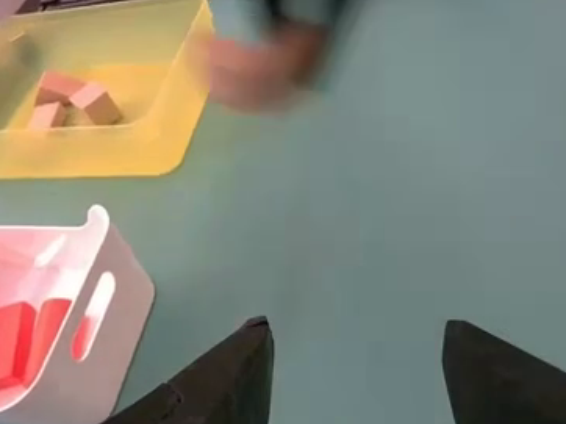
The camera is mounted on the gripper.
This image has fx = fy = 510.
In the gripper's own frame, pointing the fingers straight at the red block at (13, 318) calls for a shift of 9.3 inches to the left and 4.8 inches down.
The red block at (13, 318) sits 14.1 inches from the gripper's fingertips.
